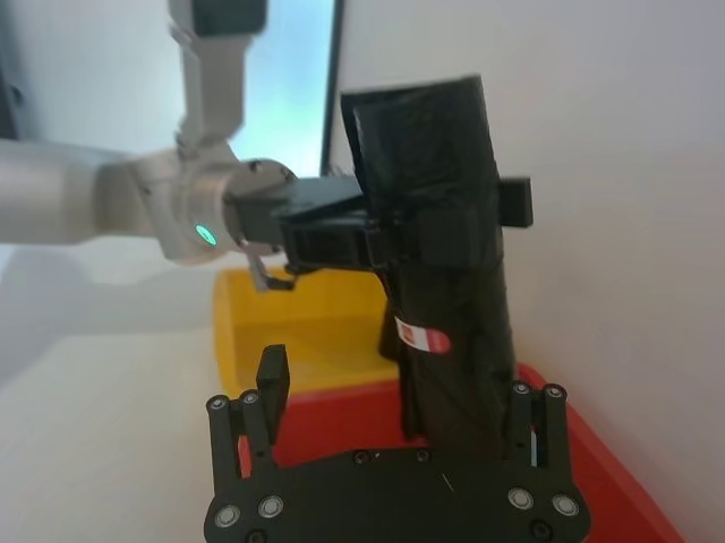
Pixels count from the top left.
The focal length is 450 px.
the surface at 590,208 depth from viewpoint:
35 centimeters.
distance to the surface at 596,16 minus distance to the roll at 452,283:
17 centimeters.
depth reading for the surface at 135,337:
45 centimeters.
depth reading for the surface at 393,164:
15 centimeters.
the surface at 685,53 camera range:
27 centimeters.
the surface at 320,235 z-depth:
16 centimeters.
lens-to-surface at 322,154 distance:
89 centimeters.
